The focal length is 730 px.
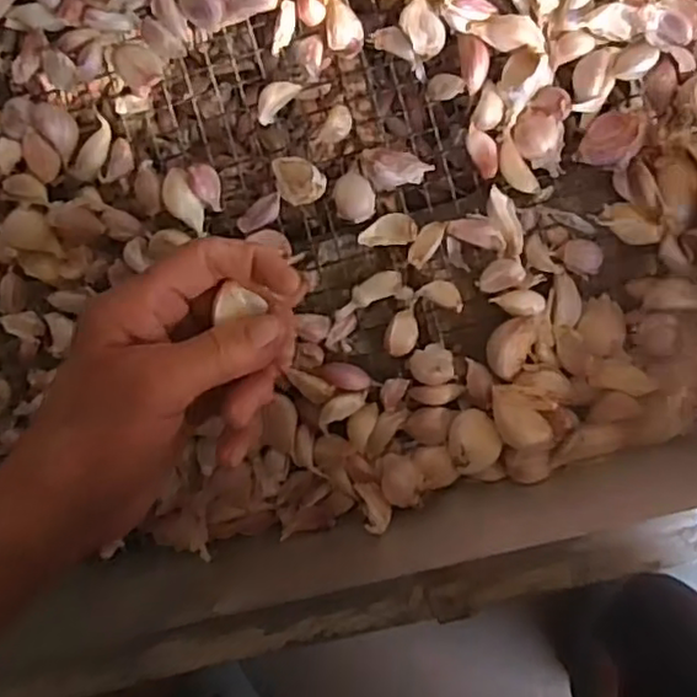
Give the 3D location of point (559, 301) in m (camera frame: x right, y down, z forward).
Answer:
(0.108, -0.026, 0.361)

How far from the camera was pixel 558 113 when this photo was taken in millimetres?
342

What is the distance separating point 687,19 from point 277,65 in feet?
0.75

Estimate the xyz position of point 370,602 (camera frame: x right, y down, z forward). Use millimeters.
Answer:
(12, 111, 353)

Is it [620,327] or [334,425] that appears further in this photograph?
[334,425]

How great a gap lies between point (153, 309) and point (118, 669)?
0.623 feet

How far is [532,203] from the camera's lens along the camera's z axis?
36.5 centimetres

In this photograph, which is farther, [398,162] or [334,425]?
[334,425]

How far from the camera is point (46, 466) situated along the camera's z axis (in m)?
0.27

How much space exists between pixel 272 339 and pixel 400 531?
13.7cm

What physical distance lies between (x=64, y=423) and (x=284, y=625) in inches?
6.02

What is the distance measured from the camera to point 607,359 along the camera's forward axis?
36.1 cm

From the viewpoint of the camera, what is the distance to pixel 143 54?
1.227 ft

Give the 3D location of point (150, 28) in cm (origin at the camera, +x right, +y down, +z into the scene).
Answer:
(-10.1, -16.7, 36.4)

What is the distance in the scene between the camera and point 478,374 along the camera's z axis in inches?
14.97

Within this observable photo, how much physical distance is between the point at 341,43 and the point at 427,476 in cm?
22.5

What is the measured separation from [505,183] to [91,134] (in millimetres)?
220

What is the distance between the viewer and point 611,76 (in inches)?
13.19

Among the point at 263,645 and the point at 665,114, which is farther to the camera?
the point at 263,645

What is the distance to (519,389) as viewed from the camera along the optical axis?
36.6 centimetres

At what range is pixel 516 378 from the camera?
36.9 cm
